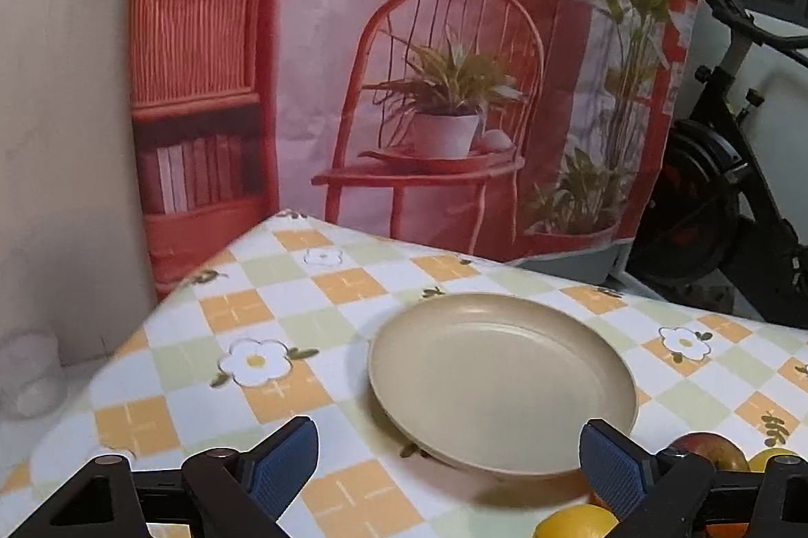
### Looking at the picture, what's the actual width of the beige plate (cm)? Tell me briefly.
The beige plate measures 19cm across.

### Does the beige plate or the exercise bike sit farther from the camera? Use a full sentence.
Comparing how far the beige plate and the exercise bike are from the camera, the farther is the exercise bike.

